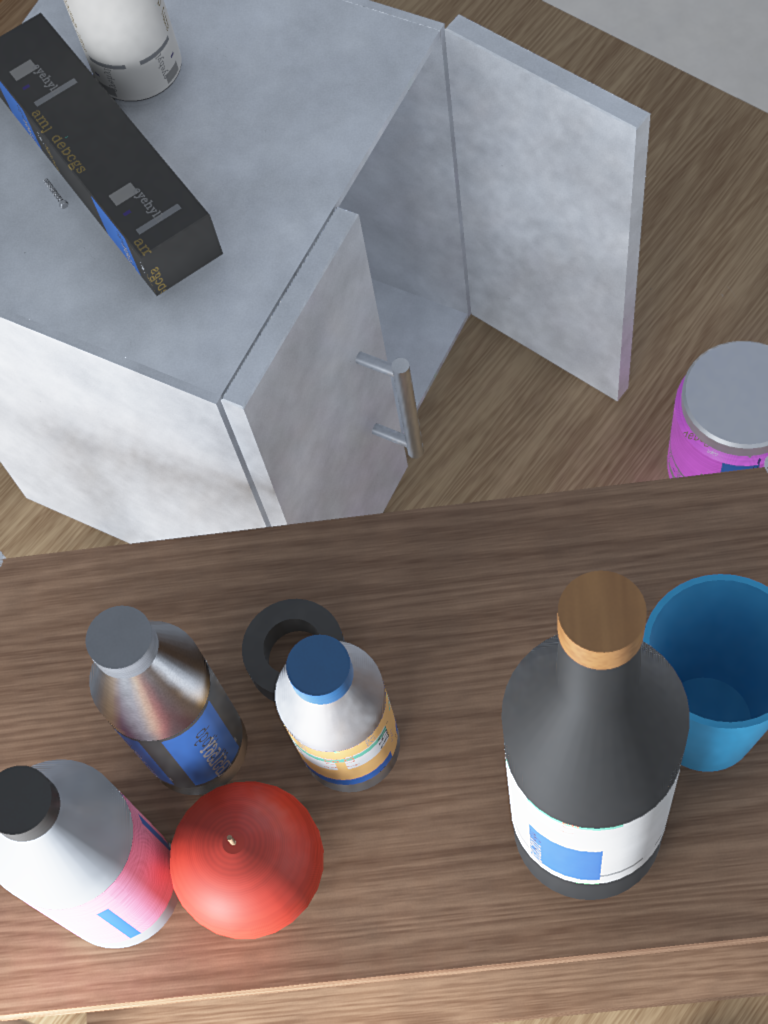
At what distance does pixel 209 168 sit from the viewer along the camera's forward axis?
34.93 inches

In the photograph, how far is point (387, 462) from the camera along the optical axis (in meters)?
1.093

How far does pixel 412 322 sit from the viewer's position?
119.4 cm

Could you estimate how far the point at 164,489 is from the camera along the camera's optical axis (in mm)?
990

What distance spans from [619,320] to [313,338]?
0.271m

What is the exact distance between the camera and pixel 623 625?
52.2 cm

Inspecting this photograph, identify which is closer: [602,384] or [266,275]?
[266,275]

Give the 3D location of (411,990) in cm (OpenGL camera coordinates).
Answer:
(1.7, -30.1, -97.1)

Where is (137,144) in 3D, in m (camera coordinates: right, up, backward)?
(-0.136, 0.203, -0.852)

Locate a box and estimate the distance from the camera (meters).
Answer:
[104, 157], 0.850 meters

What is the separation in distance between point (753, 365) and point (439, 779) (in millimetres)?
387

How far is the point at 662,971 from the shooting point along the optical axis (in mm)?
960

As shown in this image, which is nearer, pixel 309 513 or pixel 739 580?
pixel 739 580

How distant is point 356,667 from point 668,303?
0.558 meters

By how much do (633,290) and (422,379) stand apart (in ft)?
0.664

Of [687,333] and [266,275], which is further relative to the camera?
[687,333]

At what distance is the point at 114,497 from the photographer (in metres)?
1.059

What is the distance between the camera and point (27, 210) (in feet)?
2.912
